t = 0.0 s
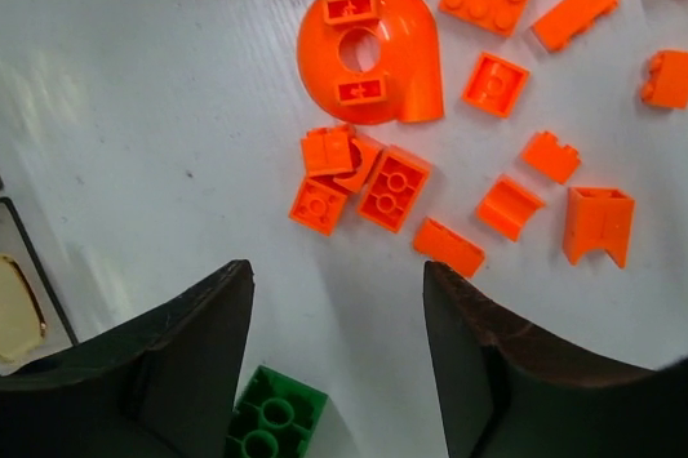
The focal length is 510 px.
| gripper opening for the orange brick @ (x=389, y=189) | 1.6 cm |
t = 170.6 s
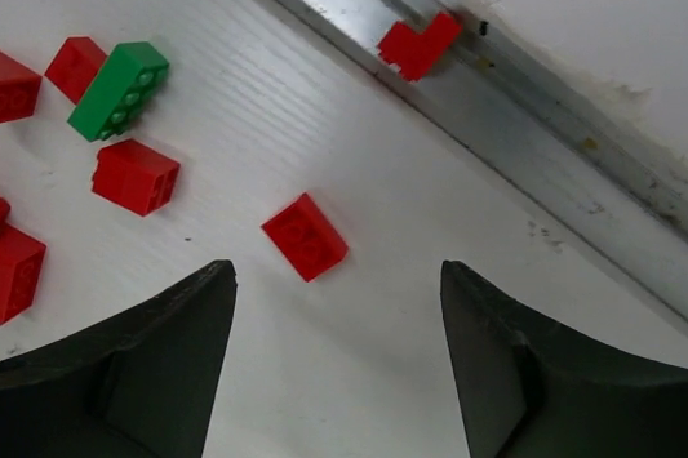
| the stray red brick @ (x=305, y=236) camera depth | 16.1 cm |
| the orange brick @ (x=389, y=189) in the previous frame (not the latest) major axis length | 2.5 cm |
